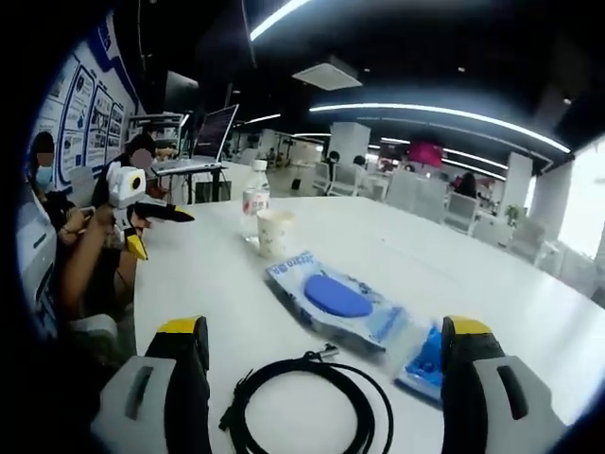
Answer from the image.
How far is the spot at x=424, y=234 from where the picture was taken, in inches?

In camera coordinates, the spot at x=424, y=234 has a depth of 28.2 in.

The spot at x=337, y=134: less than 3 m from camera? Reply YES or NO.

NO.

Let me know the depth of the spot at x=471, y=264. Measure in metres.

The z-distance from the camera to the spot at x=471, y=264 is 0.497 m.

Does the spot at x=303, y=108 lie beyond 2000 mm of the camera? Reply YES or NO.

YES.

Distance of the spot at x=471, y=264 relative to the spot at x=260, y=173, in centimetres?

From the spot at x=260, y=173 to the spot at x=471, y=264 it is 64.4 cm.

